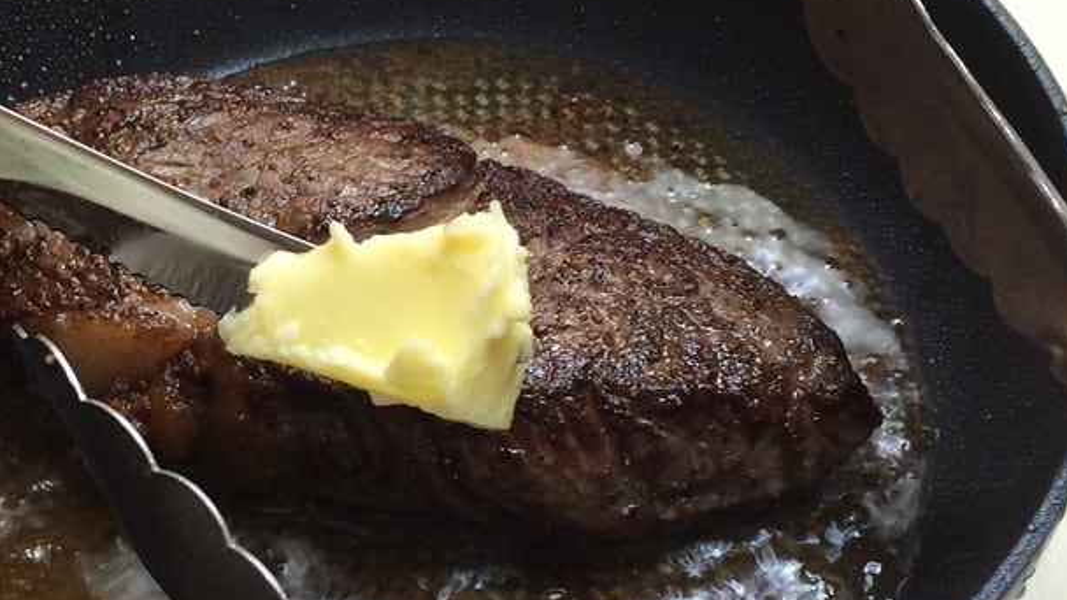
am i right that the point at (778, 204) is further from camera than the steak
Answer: Yes.
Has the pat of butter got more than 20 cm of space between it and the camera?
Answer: Yes.
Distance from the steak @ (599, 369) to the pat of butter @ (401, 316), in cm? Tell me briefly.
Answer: That's roughly 4.1 cm.
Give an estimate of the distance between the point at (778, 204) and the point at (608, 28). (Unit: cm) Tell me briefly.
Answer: They're about 5.9 cm apart.
